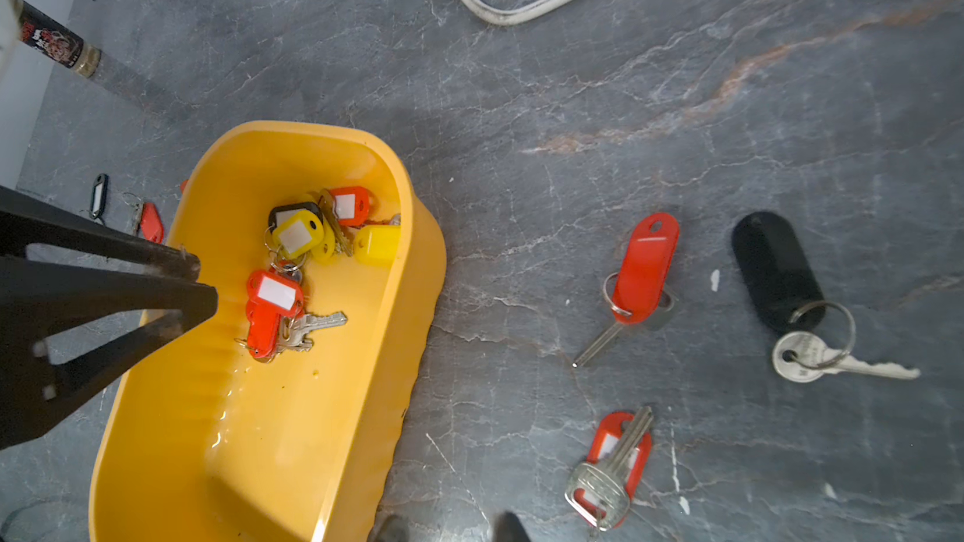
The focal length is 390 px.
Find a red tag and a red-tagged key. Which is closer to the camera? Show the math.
Red tag: at (645, 266), depth ≈ 17.1 cm
Red-tagged key: at (350, 198), depth ≈ 24.5 cm
Depths: 17.1 < 24.5
Answer: red tag
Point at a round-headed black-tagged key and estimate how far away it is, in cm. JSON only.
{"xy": [777, 274], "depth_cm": 15.7}
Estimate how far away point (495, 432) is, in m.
0.198
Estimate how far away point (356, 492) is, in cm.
18.4
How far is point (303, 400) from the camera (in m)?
0.249
